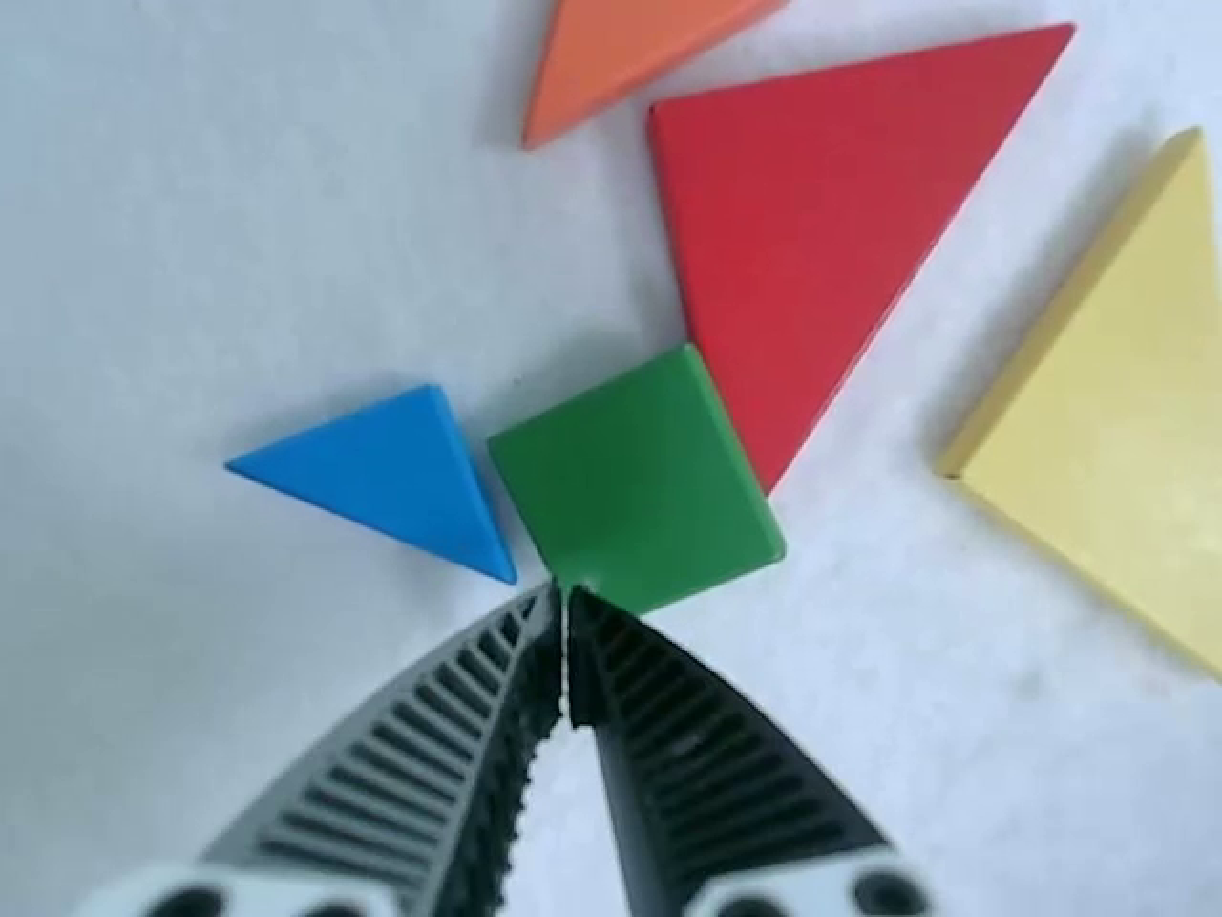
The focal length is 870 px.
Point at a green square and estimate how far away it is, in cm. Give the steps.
Pixel: (640, 478)
Endpoints: (534, 546), (741, 448)
Size in the image = sqrt((741 - 534)^2 + (546 - 448)^2) = 229 px
True size: about 3.3 cm
Depth = focal length * true size / size in the image = 870 * 3.3 / 229 = 12.5 cm
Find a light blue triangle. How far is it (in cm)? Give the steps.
Pixel: (382, 478)
Endpoints: (368, 526), (426, 385)
Size in the image = sqrt((426 - 368)^2 + (526 - 385)^2) = 152 px
True size: about 2.3 cm
Depth = focal length * true size / size in the image = 870 * 2.3 / 152 = 13.2 cm
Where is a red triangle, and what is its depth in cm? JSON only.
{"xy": [821, 211], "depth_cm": 12.8}
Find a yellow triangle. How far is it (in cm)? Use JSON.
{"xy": [1117, 449], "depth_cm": 13.3}
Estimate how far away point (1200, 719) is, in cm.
14.9
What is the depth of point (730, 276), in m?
0.128
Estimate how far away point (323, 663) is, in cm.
13.8
